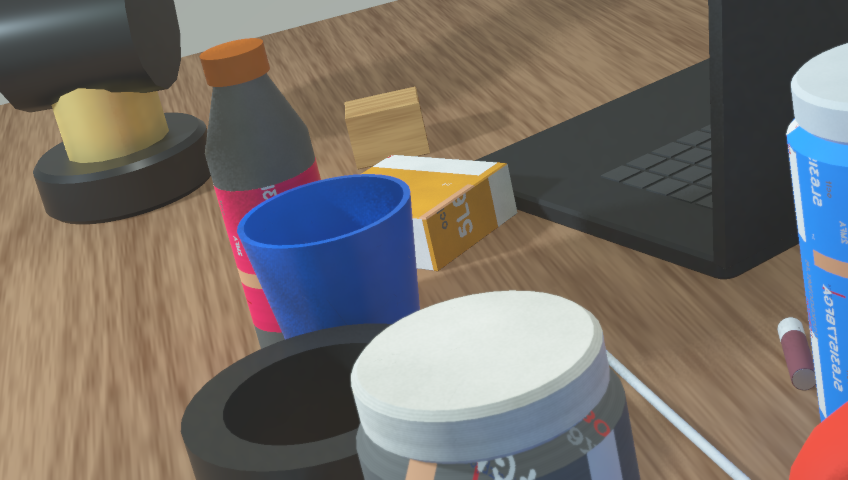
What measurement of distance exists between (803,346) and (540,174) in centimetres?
26.1

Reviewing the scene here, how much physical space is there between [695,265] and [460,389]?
36.3 centimetres

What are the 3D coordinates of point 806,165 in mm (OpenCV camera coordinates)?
(128, -25, 480)

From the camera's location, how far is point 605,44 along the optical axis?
106.5cm

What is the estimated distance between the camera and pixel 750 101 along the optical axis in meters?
0.63

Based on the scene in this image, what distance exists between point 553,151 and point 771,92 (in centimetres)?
22.2

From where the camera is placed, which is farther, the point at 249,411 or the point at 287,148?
the point at 287,148

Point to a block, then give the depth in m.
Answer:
[386, 127], 0.916 m

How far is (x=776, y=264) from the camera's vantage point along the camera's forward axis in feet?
2.23

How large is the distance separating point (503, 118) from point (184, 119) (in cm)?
22.1

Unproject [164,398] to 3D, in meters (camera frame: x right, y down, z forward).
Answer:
(-0.124, 0.076, 0.685)

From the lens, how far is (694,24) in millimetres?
1064

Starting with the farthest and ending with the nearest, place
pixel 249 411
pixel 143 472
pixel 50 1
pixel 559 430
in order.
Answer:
pixel 50 1, pixel 143 472, pixel 249 411, pixel 559 430

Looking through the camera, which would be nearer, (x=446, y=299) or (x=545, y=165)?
(x=446, y=299)

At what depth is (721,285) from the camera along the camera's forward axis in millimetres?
671

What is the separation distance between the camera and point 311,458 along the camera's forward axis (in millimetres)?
509

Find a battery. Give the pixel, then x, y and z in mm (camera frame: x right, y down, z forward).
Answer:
(797,354), at (151, 46, 578)

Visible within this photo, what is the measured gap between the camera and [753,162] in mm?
649

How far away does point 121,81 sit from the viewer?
0.92 m
